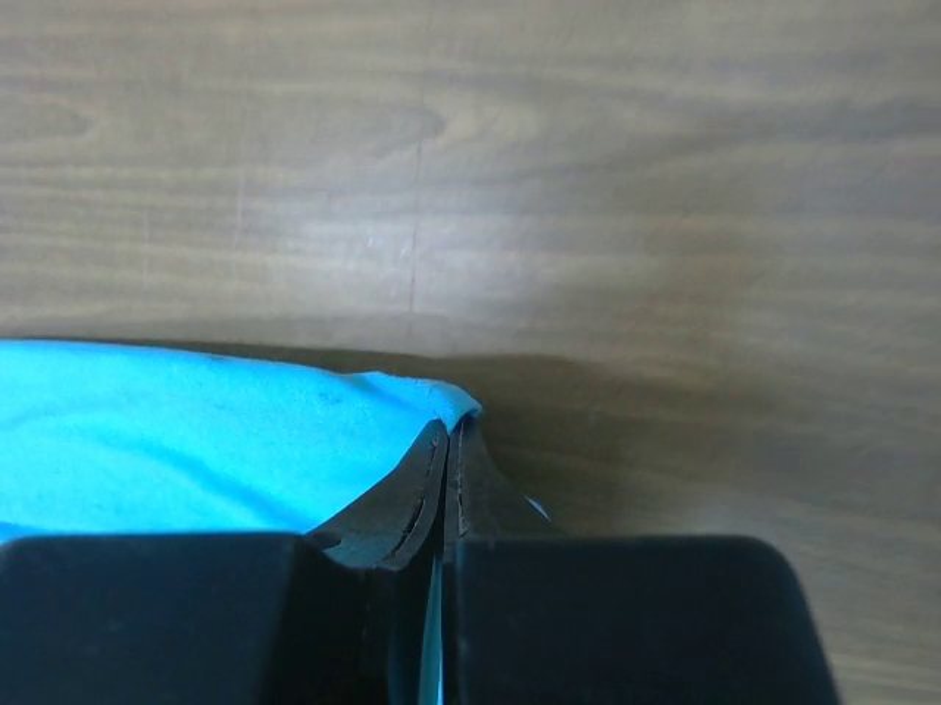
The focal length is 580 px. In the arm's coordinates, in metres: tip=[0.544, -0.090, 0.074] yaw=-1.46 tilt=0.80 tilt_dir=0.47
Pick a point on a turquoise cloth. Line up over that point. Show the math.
Turquoise cloth: pixel (125, 439)
Spot straight below the gripper: (502, 398)
Gap right in the picture ≈ -0.154 m
Gap up in the picture ≈ -0.023 m
Picture right, in the arm's axes = (cos(yaw), sin(yaw)) = (cos(-1.46), sin(-1.46)) = (0.111, -0.994)
Picture up, in the arm's axes = (-sin(yaw), cos(yaw)) = (0.994, 0.111)
Move = gap right × picture right + gap up × picture up = -0.154 × (0.111, -0.994) + (-0.023) × (0.994, 0.111) = (-0.040, 0.151) m
Target = tip + move = (0.544, -0.090) + (-0.040, 0.151) = (0.504, 0.061) m
Distance to move = √((-0.040)² + 0.151²) = 0.156 m
Lined up before moving (within 0.02 m)? 0.156 ≥ 0.02, so no
